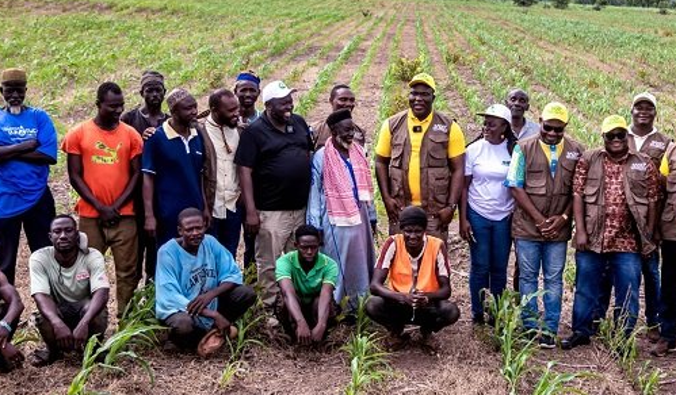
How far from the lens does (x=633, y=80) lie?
1844 centimetres

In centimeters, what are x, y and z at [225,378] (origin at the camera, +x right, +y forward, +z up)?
(-65, 439, -105)

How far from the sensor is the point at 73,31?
1070 inches

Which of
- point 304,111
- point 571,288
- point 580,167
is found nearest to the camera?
point 580,167

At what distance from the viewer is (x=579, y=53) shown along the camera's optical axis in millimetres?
25110

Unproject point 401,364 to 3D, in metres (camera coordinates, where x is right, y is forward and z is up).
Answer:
(0.41, 4.73, -1.07)

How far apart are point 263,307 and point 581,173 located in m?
2.36

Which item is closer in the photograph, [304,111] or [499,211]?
[499,211]

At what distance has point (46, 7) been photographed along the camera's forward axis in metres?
38.9

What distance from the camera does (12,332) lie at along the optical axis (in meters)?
4.43

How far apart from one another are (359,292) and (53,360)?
6.51ft

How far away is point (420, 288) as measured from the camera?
4777 millimetres

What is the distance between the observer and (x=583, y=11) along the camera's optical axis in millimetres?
67200

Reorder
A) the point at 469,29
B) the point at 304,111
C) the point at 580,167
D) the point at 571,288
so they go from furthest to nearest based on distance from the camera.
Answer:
the point at 469,29
the point at 304,111
the point at 571,288
the point at 580,167

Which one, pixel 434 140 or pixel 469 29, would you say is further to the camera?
pixel 469 29

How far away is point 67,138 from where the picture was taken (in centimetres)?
484

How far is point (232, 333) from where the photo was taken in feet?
15.6

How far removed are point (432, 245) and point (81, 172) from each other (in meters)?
2.32

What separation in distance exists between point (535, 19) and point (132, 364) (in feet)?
143

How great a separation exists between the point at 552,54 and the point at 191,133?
69.2ft

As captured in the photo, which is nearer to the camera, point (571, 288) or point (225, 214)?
point (225, 214)

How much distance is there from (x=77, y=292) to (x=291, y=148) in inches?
62.9

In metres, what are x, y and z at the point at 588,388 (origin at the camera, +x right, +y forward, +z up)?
(1.50, 4.37, -1.15)
